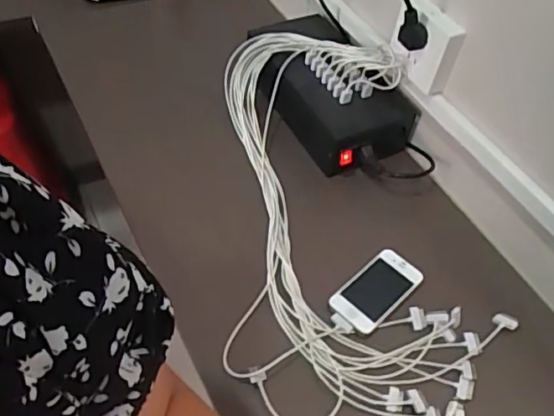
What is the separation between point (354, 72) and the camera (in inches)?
29.02

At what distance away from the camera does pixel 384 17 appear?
78.5 centimetres

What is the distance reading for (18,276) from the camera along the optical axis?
0.201 meters

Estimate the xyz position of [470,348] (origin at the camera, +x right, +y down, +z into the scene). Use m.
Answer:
(0.208, 0.151, 0.614)

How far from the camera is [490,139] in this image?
65.9 centimetres

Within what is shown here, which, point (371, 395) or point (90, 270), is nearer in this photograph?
point (90, 270)

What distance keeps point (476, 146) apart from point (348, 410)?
0.347 m

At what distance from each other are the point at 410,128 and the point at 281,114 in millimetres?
182

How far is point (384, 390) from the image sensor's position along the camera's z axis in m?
0.576

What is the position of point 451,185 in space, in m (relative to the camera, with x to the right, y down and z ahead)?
(0.233, -0.030, 0.762)

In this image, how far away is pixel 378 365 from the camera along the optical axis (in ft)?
1.938

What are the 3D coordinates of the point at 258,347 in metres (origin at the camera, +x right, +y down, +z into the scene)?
(-0.019, 0.143, 0.576)

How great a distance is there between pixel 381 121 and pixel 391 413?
35.3 centimetres

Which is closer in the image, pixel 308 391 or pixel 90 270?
pixel 90 270

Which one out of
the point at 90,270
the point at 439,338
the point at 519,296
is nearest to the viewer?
the point at 90,270

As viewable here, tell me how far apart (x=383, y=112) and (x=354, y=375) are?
1.097 ft

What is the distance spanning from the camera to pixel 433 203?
75.7 centimetres

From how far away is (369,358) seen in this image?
0.594 metres

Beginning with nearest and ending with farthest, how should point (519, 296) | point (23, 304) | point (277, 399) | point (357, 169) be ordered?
point (23, 304)
point (277, 399)
point (519, 296)
point (357, 169)

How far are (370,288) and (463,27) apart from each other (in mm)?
314

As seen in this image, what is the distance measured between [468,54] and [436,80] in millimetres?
55

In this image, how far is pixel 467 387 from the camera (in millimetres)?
586
